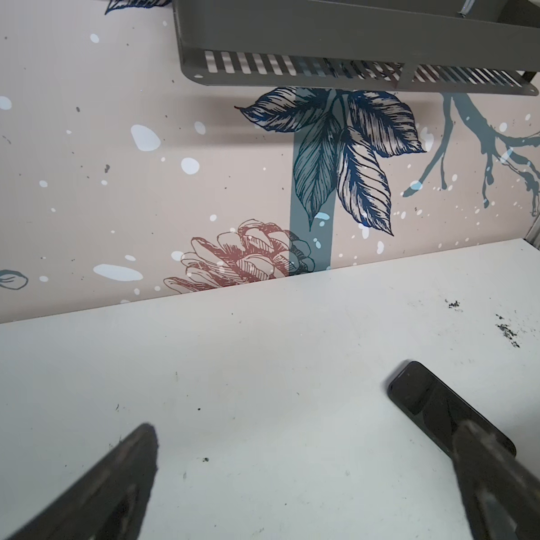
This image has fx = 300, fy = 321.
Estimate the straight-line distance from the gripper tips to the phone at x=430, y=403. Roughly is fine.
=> approximately 367 mm
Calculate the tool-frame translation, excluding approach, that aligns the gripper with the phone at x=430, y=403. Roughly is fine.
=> right 169 mm; down 245 mm
